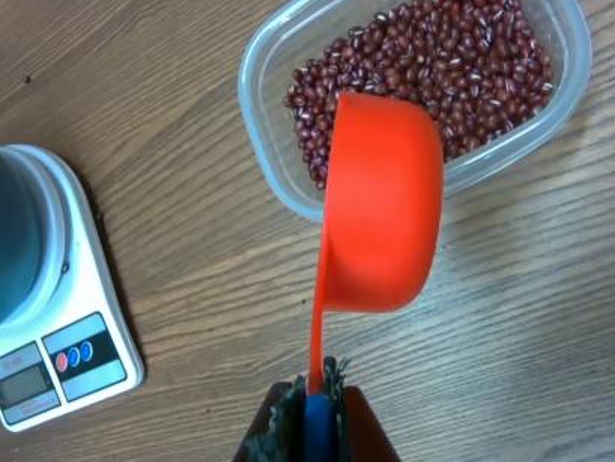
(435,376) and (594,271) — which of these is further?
(435,376)

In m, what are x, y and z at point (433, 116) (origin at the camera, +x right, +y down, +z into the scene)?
(0.064, -0.058, 0.244)

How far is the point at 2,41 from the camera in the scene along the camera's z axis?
44.9cm

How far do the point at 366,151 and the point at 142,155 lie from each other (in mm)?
297

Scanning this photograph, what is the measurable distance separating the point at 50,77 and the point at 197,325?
252 millimetres

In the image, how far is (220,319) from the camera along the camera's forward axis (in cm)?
34.8

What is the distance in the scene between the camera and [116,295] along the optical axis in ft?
1.27

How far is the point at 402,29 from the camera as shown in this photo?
0.839 ft

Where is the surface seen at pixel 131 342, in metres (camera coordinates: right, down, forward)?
(-0.131, 0.083, 0.371)

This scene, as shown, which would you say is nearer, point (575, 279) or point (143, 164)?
point (575, 279)

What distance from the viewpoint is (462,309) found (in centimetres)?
27.9

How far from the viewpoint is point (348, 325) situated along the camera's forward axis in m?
0.31

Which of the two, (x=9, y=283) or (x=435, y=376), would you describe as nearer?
(x=435, y=376)

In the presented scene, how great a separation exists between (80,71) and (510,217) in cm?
35.3

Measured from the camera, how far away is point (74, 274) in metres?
0.38

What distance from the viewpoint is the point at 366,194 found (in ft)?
0.39

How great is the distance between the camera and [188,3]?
1.196 ft

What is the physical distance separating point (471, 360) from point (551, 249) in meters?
0.08

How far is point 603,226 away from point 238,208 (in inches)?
8.88

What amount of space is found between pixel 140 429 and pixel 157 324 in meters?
0.08

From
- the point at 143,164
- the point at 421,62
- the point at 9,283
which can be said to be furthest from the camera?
the point at 143,164

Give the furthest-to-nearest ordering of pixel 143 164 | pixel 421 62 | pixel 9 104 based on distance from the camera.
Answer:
pixel 9 104, pixel 143 164, pixel 421 62

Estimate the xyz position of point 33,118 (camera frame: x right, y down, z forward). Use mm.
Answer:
(-235, -97, 430)
